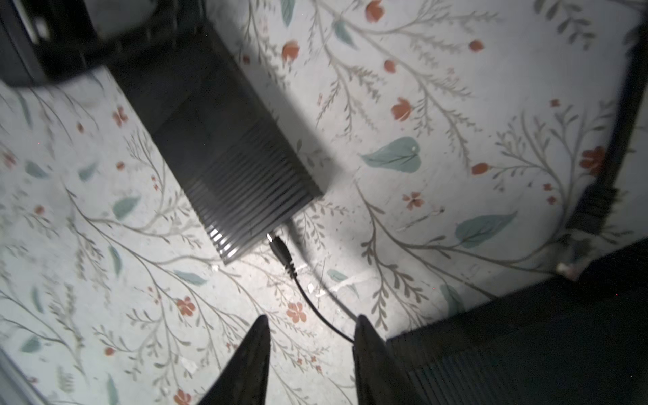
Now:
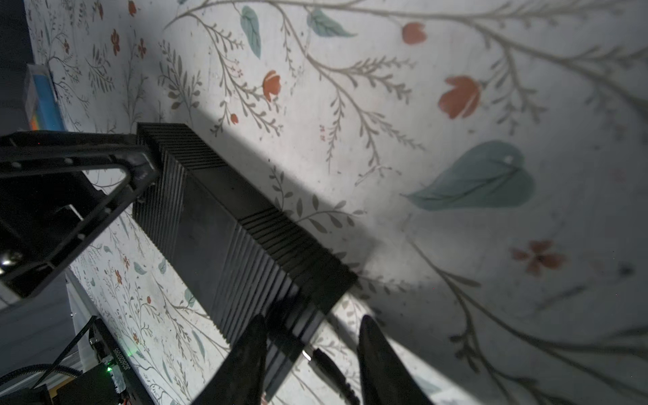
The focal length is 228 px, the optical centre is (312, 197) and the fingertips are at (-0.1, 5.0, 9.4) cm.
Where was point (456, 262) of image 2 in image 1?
[376, 199]
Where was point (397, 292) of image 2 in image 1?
[338, 215]
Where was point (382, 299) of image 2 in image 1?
[328, 218]
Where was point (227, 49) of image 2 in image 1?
[259, 5]
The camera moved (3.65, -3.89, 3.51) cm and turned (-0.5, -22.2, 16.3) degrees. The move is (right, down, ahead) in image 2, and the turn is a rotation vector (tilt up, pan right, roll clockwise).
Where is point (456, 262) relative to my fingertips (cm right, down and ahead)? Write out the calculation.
Same point in image 1: (376, 199)
Lens distortion: small
With the camera's turn undone = (376, 199) rotated by (0.5, 22.2, -16.3) degrees = (485, 161)
Shift in y = 161 − 262 = -101 px
Pixels from centre = 161 − 197 = -36 px
Depth = (focal length × move down − pixels from centre × move ahead) / shift = (228 × (-3.89) − (-36) × 3.51) / (-101) = (-886.92 − (-126.36)) / (-101) = -760.56 / (-101) = 7.5 cm
Right of the camera ≈ 4.8 cm
Down from the camera ≈ 2.0 cm
Offset = (right, down, depth) − fingertips = (4.8, 2.0, 7.5) − (-0.1, 5.0, 9.4) = (4.9, -3.0, -1.9) cm
Would closing now pinch that exact spot? no
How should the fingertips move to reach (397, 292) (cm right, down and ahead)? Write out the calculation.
Same point in image 1: (338, 215)
Lens distortion: small
With the camera's turn undone = (338, 215) rotated by (0.5, 22.2, -16.3) degrees = (440, 192)
Shift in y = 192 − 292 = -100 px
Pixels from centre = 192 − 197 = -5 px
Depth = (focal length × move down − pixels from centre × move ahead) / shift = (228 × (-3.89) − (-5) × 3.51) / (-100) = (-886.92 − (-17.55)) / (-100) = -869.37 / (-100) = 8.7 cm
Right of the camera ≈ 3.3 cm
Down from the camera ≈ 3.4 cm
Offset = (right, down, depth) − fingertips = (3.3, 3.4, 8.7) − (-0.1, 5.0, 9.4) = (3.4, -1.6, -0.7) cm
Would closing now pinch that exact spot? maybe
